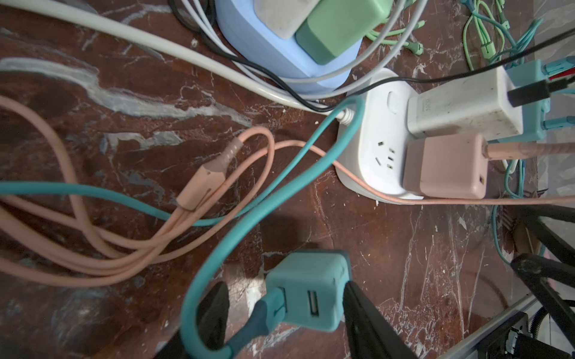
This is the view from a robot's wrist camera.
1. If an editor dragged the two together until they overlapped, respecting occlusion by depth, which of the white socket at column 373, row 146 or the teal plug at column 308, row 292 would stay fully visible?
the teal plug
2. Suppose one were moved onto the camera's line of sight to the other, both keeping their distances. Which of the white socket at column 373, row 146 or the teal plug at column 308, row 292 would do the blocking?
the teal plug
